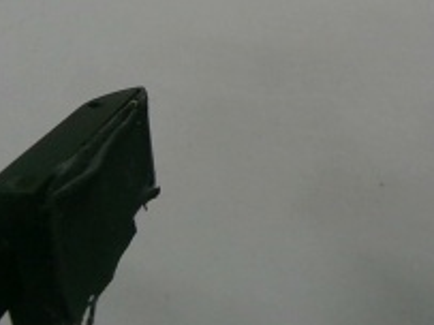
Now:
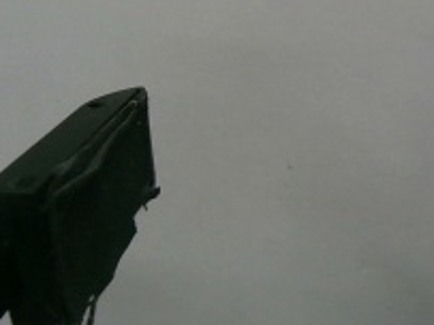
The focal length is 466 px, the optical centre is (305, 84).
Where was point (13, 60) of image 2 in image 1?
[111, 56]
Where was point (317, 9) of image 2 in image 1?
[405, 27]
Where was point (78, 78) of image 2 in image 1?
[172, 77]
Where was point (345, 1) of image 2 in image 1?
[433, 20]
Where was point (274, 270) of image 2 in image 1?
[366, 287]
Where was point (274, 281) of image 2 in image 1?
[366, 298]
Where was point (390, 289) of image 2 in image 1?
out of view
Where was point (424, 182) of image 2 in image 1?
out of view
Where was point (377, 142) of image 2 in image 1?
out of view
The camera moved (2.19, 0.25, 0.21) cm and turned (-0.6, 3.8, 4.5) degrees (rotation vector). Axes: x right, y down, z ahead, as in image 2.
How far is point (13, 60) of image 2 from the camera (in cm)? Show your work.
In image 1: (111, 56)
Lens distortion: small
Corrected for the turn = (111, 56) rotated by (0.6, -3.8, -4.5) degrees = (72, 67)
Shift in x = 72 - 13 = 59 px
Pixels from centre = 72 - 305 = -233 px
Depth = (focal length × move right - pixels from centre × move ahead) / shift = (466 × 2.19 - (-233) × 0.21) / 59 = (1020.54 - (-48.93)) / 59 = 1069.47 / 59 = 18.1 cm
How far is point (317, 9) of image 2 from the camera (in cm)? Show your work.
In image 1: (405, 27)
Lens distortion: small
Corrected for the turn = (405, 27) rotated by (0.6, -3.8, -4.5) degrees = (368, 16)
Shift in x = 368 - 317 = 51 px
Pixels from centre = 368 - 305 = 63 px
Depth = (focal length × move right - pixels from centre × move ahead) / shift = (466 × 2.19 - 63 × 0.21) / 51 = (1020.54 - 13.23) / 51 = 1007.31 / 51 = 19.8 cm
